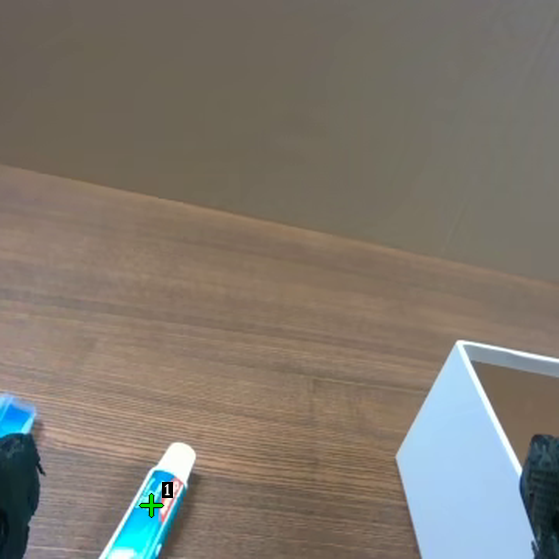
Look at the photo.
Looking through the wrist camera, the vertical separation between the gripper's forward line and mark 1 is one hundred thirty-four millimetres down.
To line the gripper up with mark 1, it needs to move sixty-four millimetres left.
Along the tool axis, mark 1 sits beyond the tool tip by one hundred one millimetres.
